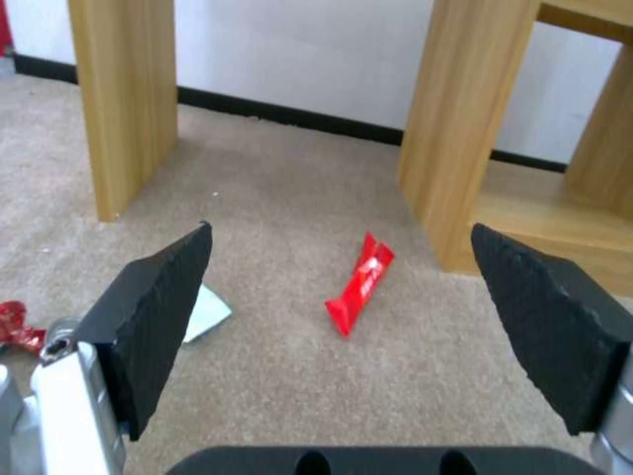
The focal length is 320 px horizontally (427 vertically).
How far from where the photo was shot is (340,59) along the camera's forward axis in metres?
1.162

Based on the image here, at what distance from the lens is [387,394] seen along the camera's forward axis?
47.3 cm

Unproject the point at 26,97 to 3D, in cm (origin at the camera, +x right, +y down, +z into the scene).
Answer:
(-86.5, -30.9, 95.0)

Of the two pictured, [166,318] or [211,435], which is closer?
[166,318]

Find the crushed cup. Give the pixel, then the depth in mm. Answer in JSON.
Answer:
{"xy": [16, 325], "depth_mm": 384}

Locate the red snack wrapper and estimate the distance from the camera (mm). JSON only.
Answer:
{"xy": [359, 283], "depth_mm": 572}

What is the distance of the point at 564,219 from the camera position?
0.786 meters

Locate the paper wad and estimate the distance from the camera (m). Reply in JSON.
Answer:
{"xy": [208, 313], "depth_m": 0.494}

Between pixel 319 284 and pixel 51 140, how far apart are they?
0.736 meters

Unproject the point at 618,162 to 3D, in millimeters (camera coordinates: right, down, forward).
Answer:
(855, -156, 897)

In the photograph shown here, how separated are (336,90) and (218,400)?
98.8cm

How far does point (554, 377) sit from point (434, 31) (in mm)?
886

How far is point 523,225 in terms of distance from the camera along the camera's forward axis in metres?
0.706

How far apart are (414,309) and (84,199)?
68.8cm

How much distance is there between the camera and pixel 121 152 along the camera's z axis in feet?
2.048

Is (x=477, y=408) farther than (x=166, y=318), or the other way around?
(x=477, y=408)

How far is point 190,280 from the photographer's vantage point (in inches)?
4.18

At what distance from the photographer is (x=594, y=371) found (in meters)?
0.074

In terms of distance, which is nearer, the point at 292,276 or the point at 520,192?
the point at 292,276

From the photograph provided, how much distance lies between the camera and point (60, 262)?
1.693ft
